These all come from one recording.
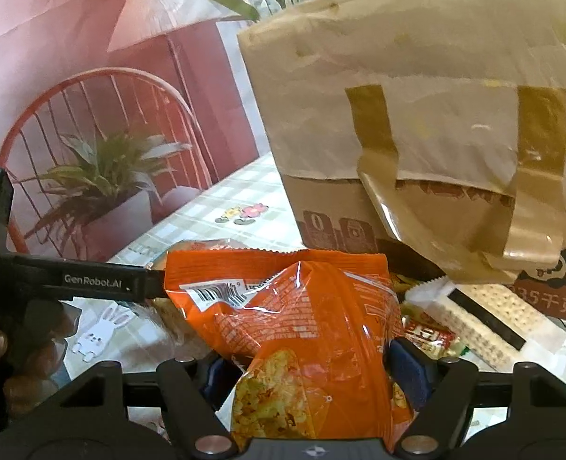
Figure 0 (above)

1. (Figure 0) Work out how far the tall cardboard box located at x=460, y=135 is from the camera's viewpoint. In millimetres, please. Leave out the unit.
178
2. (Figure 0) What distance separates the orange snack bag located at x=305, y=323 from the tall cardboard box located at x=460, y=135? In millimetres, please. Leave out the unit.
144
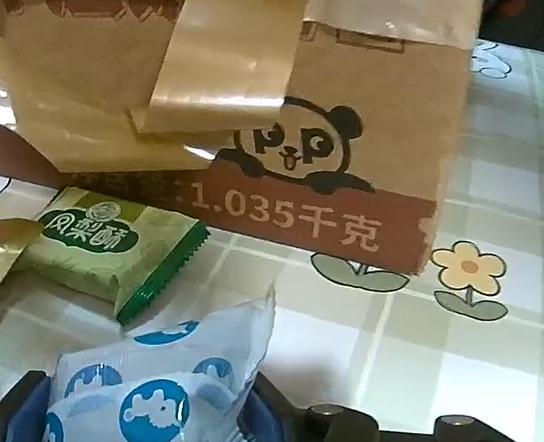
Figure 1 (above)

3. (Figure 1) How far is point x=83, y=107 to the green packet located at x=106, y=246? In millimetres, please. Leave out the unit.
69
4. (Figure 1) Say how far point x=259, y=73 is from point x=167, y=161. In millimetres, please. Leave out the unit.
36
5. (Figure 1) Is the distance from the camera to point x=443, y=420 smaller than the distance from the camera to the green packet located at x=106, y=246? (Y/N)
Y
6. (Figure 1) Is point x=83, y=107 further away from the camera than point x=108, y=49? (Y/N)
N
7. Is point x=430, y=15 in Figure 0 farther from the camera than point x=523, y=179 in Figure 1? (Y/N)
N
